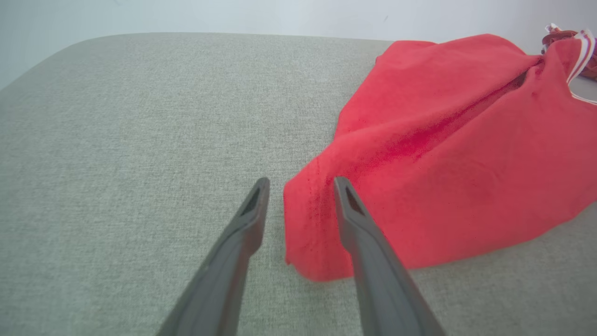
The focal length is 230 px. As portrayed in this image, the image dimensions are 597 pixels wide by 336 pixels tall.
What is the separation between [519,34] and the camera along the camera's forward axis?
1.788 ft

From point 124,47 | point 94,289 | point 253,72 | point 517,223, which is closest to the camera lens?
point 94,289

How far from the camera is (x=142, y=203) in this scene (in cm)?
14.8

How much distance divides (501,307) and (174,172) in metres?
0.228

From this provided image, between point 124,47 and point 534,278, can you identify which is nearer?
point 534,278

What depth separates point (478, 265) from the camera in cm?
14.0

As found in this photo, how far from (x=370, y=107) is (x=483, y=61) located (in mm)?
141

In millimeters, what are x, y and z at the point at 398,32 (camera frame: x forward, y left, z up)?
(527, -236, 347)

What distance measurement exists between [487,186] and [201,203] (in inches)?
8.10

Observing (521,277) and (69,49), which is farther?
(69,49)

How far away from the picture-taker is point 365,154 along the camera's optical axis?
15.9cm

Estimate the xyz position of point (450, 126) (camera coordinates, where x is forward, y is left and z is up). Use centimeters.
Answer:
(18.1, -12.4, 4.2)

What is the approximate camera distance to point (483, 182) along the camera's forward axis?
0.164 metres

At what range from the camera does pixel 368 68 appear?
0.271 m

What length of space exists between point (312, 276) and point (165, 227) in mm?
95

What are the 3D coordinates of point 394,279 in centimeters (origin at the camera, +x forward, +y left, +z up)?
(6.4, -2.8, -2.9)

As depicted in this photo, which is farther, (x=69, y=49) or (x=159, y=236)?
(x=69, y=49)

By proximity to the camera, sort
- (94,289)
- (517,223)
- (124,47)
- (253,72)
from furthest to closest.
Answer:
(124,47) > (253,72) > (517,223) > (94,289)

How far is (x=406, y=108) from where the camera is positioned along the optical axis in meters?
0.192

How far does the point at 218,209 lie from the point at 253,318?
0.068 metres

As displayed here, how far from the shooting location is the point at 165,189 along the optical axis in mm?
154

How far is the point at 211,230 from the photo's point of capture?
0.141 meters

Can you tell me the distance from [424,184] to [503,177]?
7.0 centimetres
